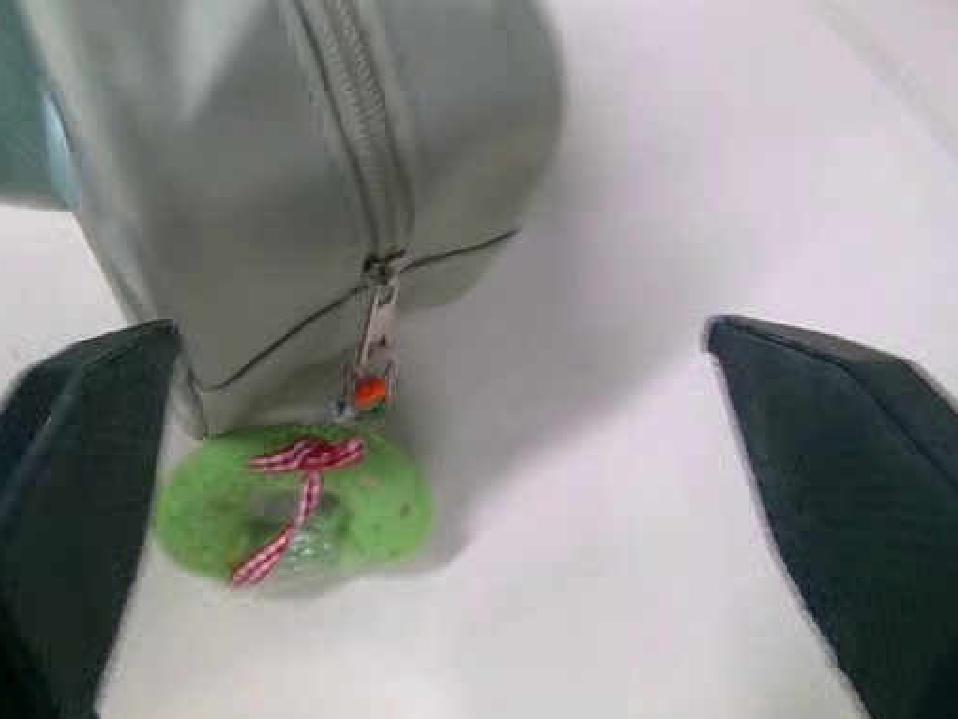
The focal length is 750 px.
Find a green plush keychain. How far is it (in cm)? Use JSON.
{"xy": [226, 503], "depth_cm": 20.1}
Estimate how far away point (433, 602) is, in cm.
22.6
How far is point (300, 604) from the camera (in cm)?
22.2
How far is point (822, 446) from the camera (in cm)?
7.8
